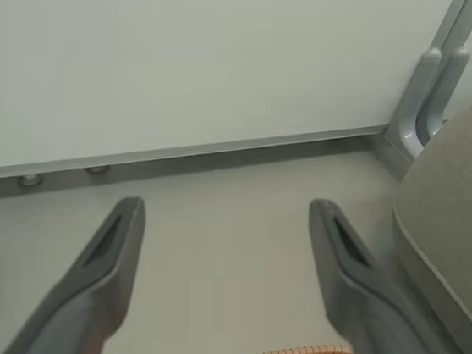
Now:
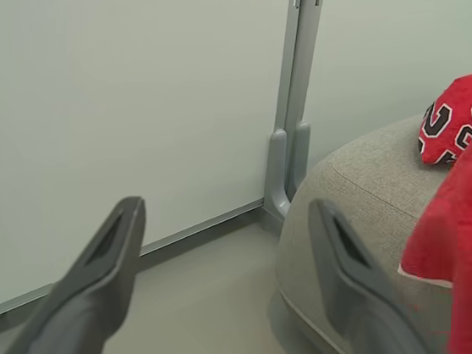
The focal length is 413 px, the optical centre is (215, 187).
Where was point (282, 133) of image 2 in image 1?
[437, 54]
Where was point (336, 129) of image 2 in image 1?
out of view
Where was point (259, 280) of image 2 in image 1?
[363, 208]
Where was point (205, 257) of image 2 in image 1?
[311, 170]
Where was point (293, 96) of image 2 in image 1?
[466, 13]
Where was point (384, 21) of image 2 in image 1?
out of view
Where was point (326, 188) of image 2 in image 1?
out of view
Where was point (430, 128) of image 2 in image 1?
out of view
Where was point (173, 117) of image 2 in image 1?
out of view
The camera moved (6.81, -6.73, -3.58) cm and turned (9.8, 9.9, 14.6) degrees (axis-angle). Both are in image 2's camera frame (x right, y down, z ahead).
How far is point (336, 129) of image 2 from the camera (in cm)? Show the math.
Match in image 1: out of view, so can't triangulate
Depth by eye ≈ 93.9 cm
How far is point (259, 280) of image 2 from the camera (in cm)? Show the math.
Match in image 1: (363, 208)
Lens distortion: small
Without the rotation = (363, 208) rotated by (-9.8, -9.9, -14.6) degrees = (298, 248)
Parallax in x = 298 − 259 = 39 px
Pixels from centre = 298 − 215 = 83 px
Depth = (focal length × move right − pixels from centre × move ahead) ÷ parallax = (413 × 6.81 − 83 × (-3.58)) ÷ 39 = (2812.53 − (-297.14)) ÷ 39 = 3109.67 ÷ 39 = 79.7 cm
